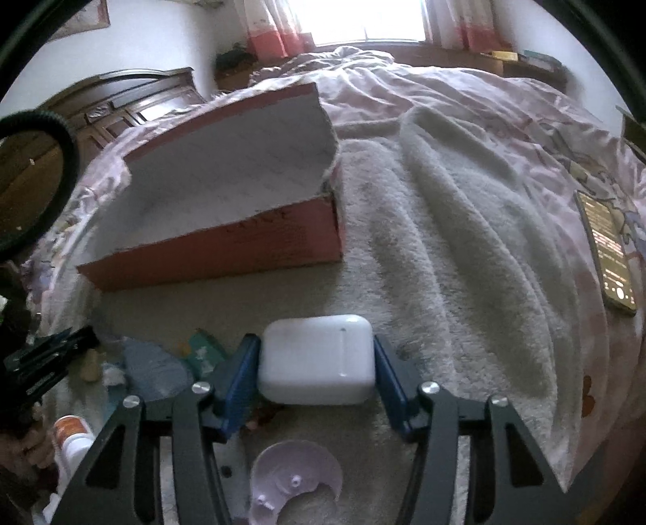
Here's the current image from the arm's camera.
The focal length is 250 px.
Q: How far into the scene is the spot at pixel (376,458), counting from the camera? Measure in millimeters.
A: The spot at pixel (376,458) sits about 88 millimeters away.
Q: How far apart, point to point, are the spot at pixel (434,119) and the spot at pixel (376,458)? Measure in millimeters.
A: It's about 335 millimeters.
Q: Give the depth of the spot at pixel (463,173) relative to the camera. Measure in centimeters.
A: I'd say 18.2 centimeters.
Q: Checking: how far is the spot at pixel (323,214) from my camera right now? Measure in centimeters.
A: The camera is 13.5 centimeters from the spot at pixel (323,214).
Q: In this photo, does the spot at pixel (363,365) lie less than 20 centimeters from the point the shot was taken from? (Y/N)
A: Y.
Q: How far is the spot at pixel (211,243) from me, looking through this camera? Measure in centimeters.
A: Depth: 15.0 centimeters.
